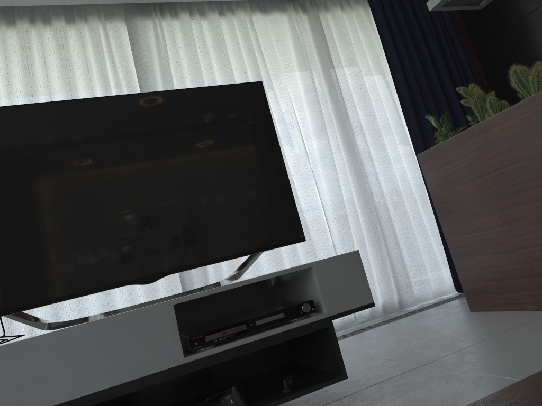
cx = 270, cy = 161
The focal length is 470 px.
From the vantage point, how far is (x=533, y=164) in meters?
2.18

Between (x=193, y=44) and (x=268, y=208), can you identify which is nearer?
(x=268, y=208)

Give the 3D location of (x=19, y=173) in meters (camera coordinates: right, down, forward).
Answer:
(-0.85, 0.04, 1.59)

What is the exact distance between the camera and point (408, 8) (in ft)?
13.8

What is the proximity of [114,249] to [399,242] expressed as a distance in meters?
2.49

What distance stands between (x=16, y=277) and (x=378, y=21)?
350 cm

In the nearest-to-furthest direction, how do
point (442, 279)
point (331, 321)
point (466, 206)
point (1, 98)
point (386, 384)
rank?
1. point (331, 321)
2. point (386, 384)
3. point (466, 206)
4. point (1, 98)
5. point (442, 279)

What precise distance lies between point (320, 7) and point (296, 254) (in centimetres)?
212

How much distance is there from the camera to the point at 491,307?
8.35 feet

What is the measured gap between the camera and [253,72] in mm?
3558

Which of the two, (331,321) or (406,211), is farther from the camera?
(406,211)

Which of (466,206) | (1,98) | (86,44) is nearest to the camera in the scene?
(466,206)

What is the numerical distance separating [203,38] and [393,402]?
2.75 m

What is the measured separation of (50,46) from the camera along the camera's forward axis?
318 centimetres

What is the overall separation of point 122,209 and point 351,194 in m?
2.16

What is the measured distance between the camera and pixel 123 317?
1.37m

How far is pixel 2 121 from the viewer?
5.32 feet

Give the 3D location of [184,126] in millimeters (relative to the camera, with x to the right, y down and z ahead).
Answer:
(-339, -138, 1832)

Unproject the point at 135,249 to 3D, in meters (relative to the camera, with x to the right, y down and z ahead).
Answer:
(-0.47, 0.31, 1.63)

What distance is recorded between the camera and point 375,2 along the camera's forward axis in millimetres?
4084

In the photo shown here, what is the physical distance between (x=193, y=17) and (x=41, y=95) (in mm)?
1241

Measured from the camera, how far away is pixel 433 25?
14.1 feet

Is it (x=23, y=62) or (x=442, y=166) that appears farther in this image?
(x=23, y=62)
